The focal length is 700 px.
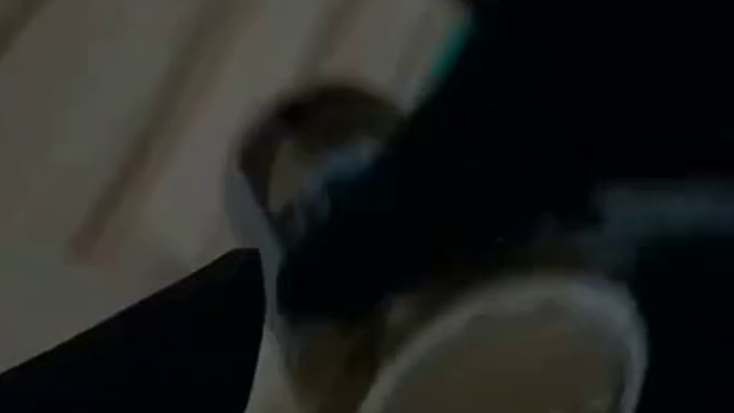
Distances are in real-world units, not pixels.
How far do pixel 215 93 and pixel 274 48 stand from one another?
2.14 inches

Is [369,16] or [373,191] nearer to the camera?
[373,191]

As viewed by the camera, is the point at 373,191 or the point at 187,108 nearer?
the point at 373,191

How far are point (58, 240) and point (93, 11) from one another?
11.6 centimetres

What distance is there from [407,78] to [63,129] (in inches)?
10.05

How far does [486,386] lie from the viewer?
0.118 meters

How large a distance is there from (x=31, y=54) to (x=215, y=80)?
0.325 feet

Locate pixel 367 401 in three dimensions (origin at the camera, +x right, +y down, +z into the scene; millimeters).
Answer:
(0, 28, 105)

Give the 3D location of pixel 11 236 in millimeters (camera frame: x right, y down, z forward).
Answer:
(-161, 13, 335)

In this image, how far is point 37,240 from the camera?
342mm

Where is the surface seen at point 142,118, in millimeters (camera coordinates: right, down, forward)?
(-118, -47, 378)

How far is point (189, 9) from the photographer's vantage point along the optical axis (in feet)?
1.312

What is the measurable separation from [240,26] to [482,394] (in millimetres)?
348

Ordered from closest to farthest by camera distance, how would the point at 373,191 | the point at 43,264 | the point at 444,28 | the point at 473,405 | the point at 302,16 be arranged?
the point at 373,191 → the point at 473,405 → the point at 43,264 → the point at 302,16 → the point at 444,28

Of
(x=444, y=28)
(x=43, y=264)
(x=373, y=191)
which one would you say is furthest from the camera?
(x=444, y=28)

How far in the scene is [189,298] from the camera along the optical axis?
0.290ft

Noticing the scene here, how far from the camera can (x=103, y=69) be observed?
14.39 inches

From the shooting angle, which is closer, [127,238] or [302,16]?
[127,238]

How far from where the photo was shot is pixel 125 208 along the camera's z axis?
1.218 ft

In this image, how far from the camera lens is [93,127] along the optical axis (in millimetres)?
361

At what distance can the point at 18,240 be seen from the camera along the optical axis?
1.103 feet

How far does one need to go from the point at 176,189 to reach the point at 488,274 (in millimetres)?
311

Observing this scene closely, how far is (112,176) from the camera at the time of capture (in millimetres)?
367
